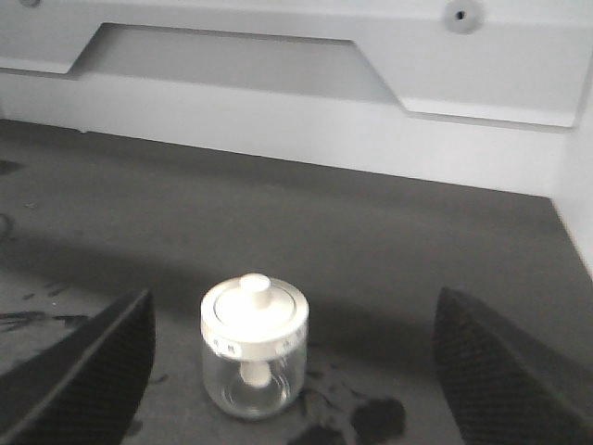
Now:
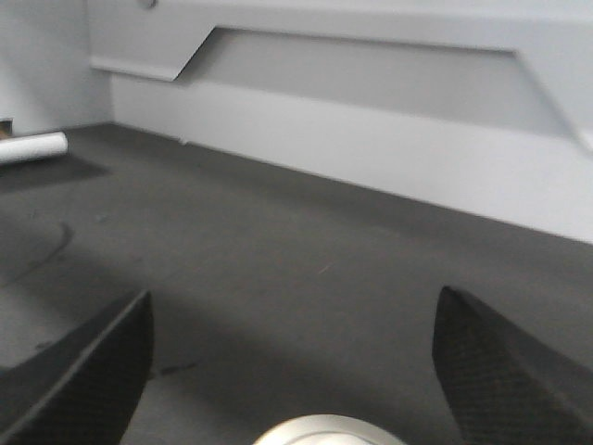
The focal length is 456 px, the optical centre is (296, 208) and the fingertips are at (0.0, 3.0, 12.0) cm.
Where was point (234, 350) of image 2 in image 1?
[176, 278]
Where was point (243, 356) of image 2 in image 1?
[183, 281]
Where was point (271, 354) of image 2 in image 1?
[203, 277]
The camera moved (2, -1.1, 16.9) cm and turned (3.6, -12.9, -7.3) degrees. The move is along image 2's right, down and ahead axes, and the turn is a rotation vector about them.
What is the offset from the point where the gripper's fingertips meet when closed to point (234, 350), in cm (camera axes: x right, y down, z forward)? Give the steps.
In image 1: (176, 278)
Lens distortion: small
Without the rotation = (176, 278) rotated by (-3.6, 12.9, 7.3) degrees = (271, 296)
Shift in y = 296 − 350 = -54 px
Pixels from centre = 296 − 208 = 88 px
Depth = (focal length × move down − pixels from centre × move ahead) / shift = (456 × (-1.1) − 88 × 16.9) / (-54) = (-501.6 − 1487.2) / (-54) = -1988.8 / (-54) = 36.8 cm
Right of the camera = (x − centre x) × depth / focal length = (234 − 296) × 36.8 / 456 = -5.0 cm
Down from the camera = (y − centre y) × depth / focal length = (350 − 208) × 36.8 / 456 = 11.5 cm
Offset = (right, down, depth) − fingertips = (-5.0, 11.5, 36.8) − (0.0, 3.0, 12.0) = (-5.0, 8.5, 24.8) cm
Would the fingertips close on that exact spot? no
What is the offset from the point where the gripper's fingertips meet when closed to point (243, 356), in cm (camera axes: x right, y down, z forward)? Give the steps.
In image 1: (183, 281)
Lens distortion: small
Without the rotation = (183, 281) rotated by (-3.6, 12.9, 7.3) degrees = (277, 300)
Shift in y = 300 − 356 = -56 px
Pixels from centre = 300 − 208 = 92 px
Depth = (focal length × move down − pixels from centre × move ahead) / shift = (456 × (-1.1) − 92 × 16.9) / (-56) = (-501.6 − 1554.8) / (-56) = -2056.4 / (-56) = 36.7 cm
Right of the camera = (x − centre x) × depth / focal length = (243 − 296) × 36.7 / 456 = -4.3 cm
Down from the camera = (y − centre y) × depth / focal length = (356 − 208) × 36.7 / 456 = 11.9 cm
Offset = (right, down, depth) − fingertips = (-4.3, 11.9, 36.7) − (0.0, 3.0, 12.0) = (-4.3, 8.9, 24.7) cm
Would the fingertips close on that exact spot? no
